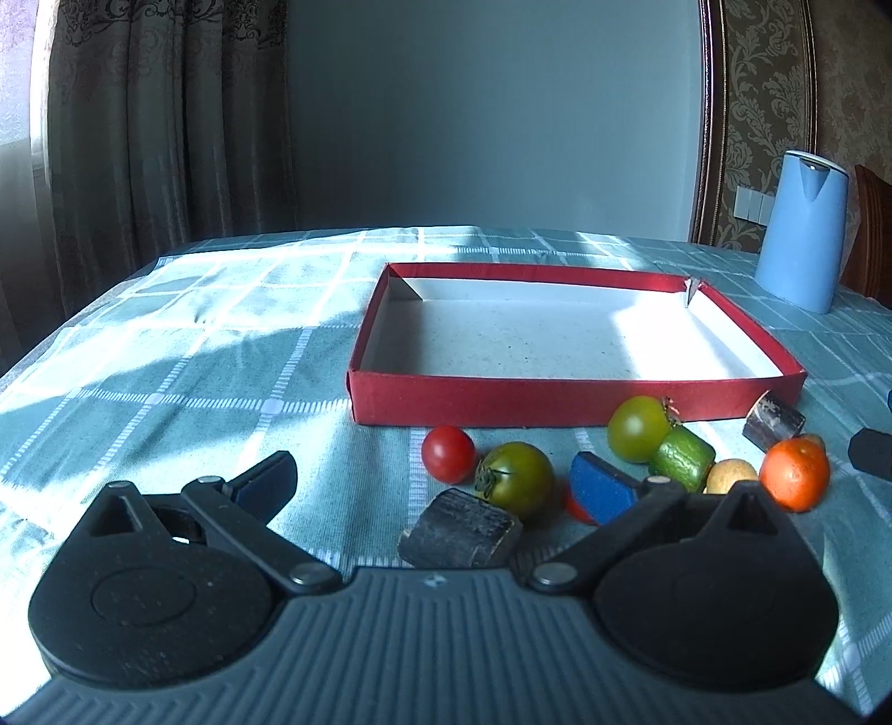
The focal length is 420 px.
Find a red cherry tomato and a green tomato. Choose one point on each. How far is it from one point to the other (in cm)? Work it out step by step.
Red cherry tomato: pixel (447, 449), depth ≈ 18.3 cm
Green tomato: pixel (639, 424), depth ≈ 18.7 cm
Difference in the image plane ≈ 9.6 cm
Depth difference = 18.7 − 18.3 = 0.4 cm
Total distance = √(difference in the image plane² + depth difference²) = √(9.6² + 0.4²) = 9.6 cm
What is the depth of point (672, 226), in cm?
102.1
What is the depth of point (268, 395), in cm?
24.4
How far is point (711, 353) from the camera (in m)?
0.298
